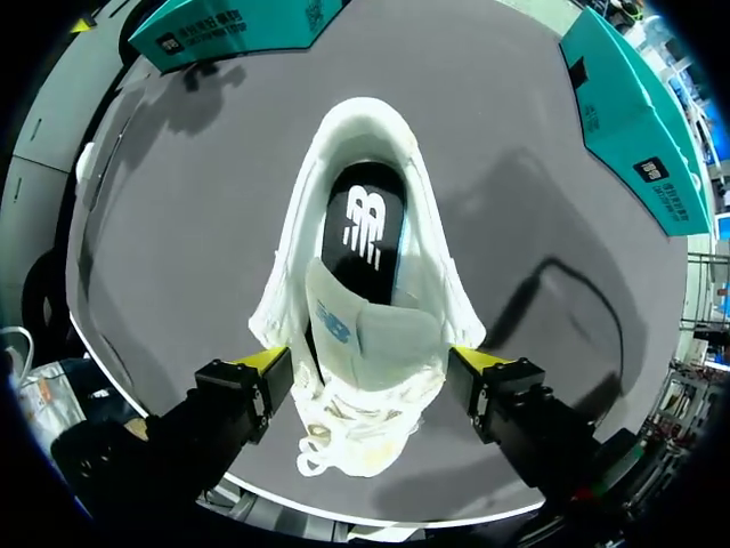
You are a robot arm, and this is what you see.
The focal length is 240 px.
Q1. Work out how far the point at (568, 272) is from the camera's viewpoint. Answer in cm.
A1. 20.6 cm

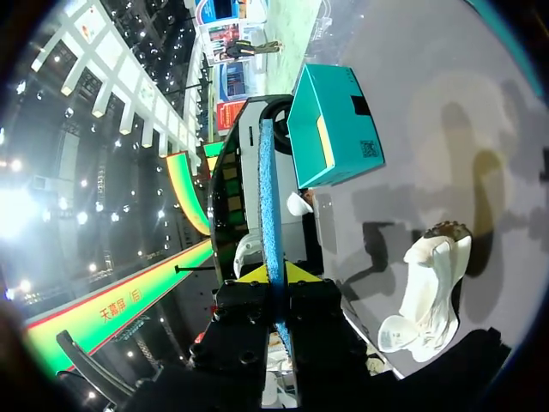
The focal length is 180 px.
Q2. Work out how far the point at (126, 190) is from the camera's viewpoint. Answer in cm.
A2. 447.2 cm

